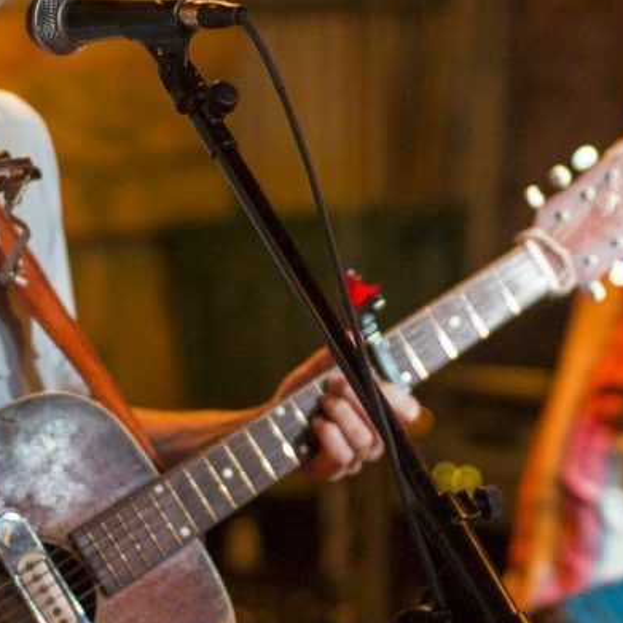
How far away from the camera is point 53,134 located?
4.79 meters

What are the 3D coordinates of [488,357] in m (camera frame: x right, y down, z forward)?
(0.57, 0.15, 5.95)

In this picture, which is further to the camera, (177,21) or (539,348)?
(539,348)

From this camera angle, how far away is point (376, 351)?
265 cm

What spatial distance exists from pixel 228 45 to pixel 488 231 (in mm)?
1213

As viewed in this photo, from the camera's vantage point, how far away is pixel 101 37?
81.6 inches

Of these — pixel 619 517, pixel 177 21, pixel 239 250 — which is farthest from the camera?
pixel 239 250

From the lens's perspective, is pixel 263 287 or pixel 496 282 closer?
pixel 496 282

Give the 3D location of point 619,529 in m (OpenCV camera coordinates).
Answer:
(0.55, 0.39, 3.34)

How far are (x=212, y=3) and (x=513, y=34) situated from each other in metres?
4.05

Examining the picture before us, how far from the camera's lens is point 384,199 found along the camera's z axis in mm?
5767

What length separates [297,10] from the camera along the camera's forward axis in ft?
18.0

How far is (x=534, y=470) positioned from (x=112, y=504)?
45.3 inches

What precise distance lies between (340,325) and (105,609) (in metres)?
0.69

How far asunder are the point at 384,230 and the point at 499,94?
2.01ft

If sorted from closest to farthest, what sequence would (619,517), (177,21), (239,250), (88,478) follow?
(177,21) < (88,478) < (619,517) < (239,250)

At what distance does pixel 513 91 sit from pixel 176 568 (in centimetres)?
359

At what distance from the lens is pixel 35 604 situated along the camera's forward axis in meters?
2.52

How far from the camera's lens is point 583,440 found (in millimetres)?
3422

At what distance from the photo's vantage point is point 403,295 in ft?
18.9

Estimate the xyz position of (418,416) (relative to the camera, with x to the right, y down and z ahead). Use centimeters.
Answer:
(15, 15, 264)

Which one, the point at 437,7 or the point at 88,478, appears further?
the point at 437,7

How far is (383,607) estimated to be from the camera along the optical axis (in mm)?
5515
